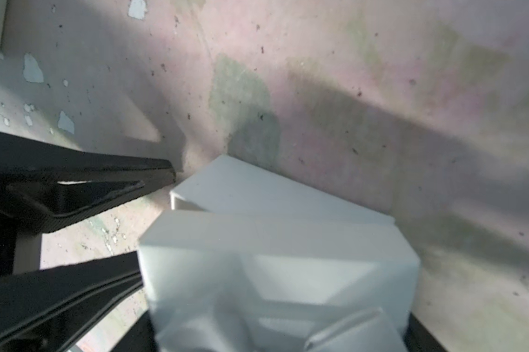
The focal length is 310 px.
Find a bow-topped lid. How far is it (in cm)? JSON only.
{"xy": [279, 252], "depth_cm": 7.2}
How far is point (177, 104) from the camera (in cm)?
14.2
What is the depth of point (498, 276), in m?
0.102
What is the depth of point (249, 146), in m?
0.131
